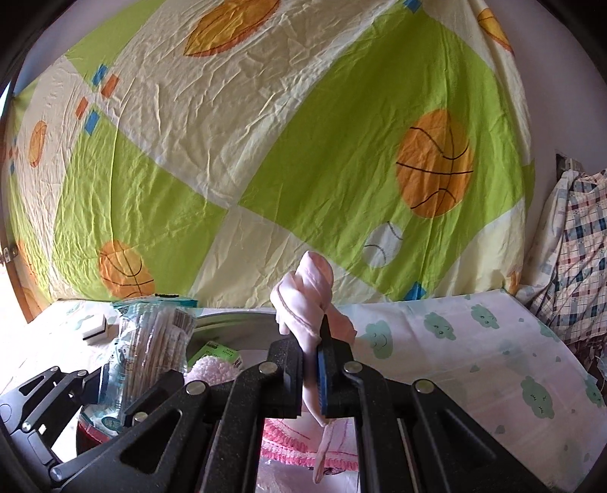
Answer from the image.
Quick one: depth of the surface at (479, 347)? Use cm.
22.8
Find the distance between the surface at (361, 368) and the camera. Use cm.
8.2
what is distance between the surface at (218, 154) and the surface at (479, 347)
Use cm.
42.6
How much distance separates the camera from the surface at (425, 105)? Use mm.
242
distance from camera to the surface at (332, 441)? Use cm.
11.4
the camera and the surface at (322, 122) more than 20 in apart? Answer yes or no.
no
